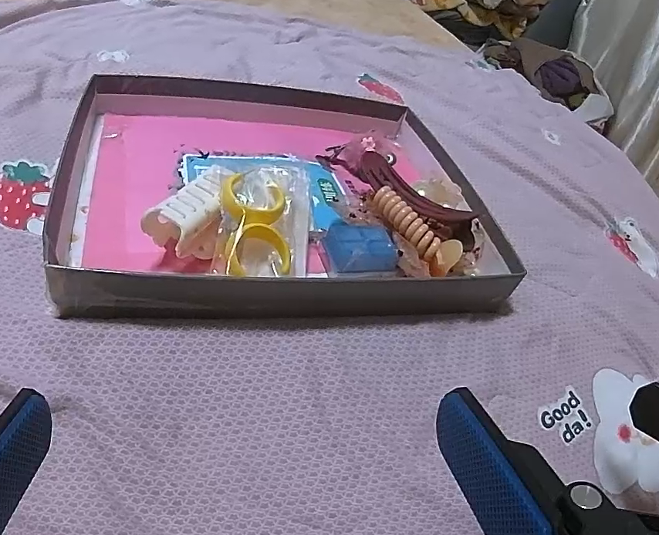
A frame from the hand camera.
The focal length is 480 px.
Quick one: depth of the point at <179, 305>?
It's 23.7 centimetres away.

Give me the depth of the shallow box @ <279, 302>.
Maybe 25.5 centimetres.

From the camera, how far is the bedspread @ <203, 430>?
Close to 20.9 centimetres.

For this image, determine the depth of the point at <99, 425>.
19.2 centimetres from the camera.

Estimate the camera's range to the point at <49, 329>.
The camera is 21.2 centimetres from the point at <49, 329>.

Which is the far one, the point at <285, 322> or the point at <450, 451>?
It would be the point at <285, 322>.

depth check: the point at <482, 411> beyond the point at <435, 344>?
No.

